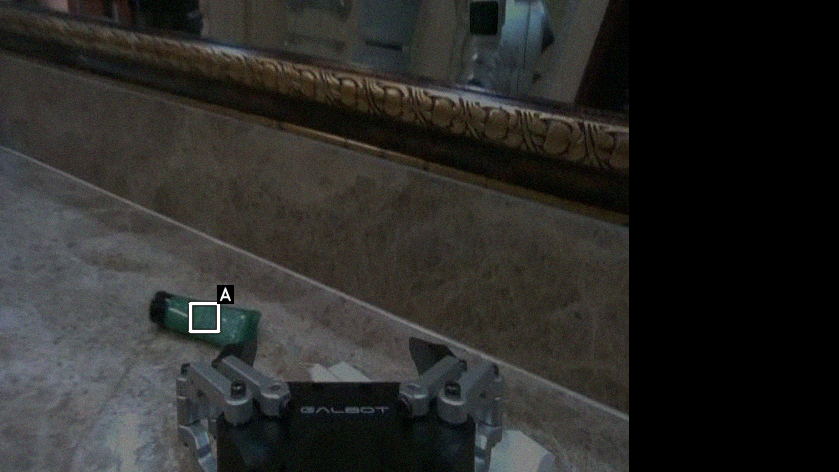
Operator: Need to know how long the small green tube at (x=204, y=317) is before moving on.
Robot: 0.102 meters
